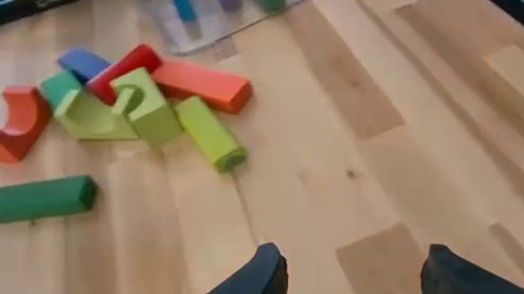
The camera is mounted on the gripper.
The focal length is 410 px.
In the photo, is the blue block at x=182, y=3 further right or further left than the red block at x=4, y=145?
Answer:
right
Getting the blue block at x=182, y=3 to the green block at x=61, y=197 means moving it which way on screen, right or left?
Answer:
left
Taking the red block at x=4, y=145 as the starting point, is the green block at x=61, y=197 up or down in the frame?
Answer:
down
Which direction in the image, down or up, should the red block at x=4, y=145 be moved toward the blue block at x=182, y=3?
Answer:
up
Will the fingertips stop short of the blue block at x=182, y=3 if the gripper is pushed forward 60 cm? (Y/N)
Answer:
N
